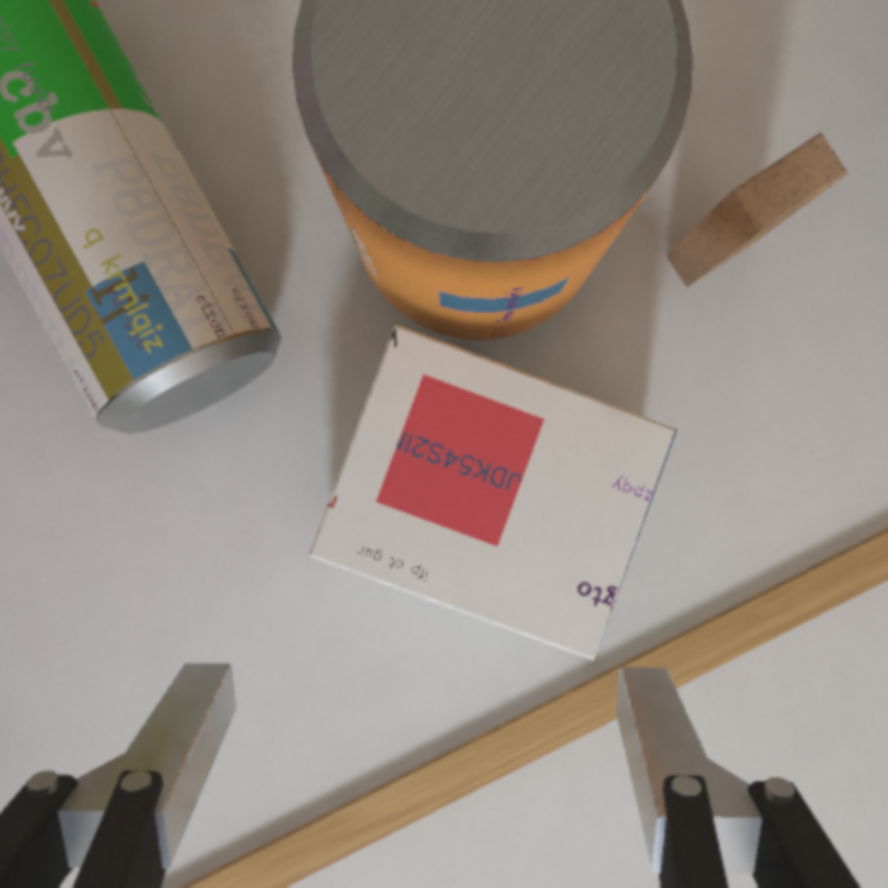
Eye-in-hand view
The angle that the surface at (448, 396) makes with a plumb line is 90 deg.
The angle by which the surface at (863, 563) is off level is 0 deg.
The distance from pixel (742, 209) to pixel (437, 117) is 85 mm.
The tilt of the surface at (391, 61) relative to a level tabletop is 0 deg.
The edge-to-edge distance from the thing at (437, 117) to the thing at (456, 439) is 7 mm.
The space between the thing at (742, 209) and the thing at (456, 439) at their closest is 47 mm.
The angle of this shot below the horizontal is 88 deg.
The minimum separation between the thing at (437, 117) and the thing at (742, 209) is 21 mm.
